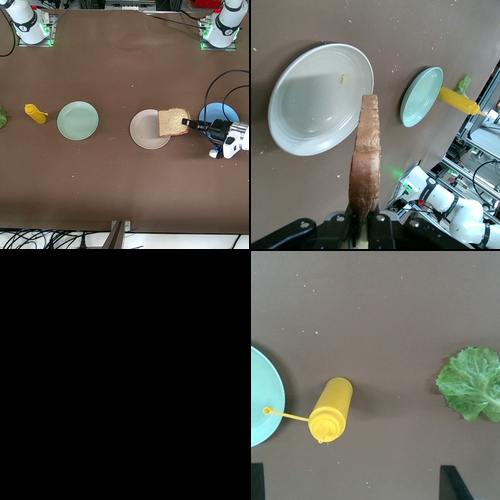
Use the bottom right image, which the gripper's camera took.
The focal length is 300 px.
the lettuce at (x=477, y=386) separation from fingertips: 37 centimeters.
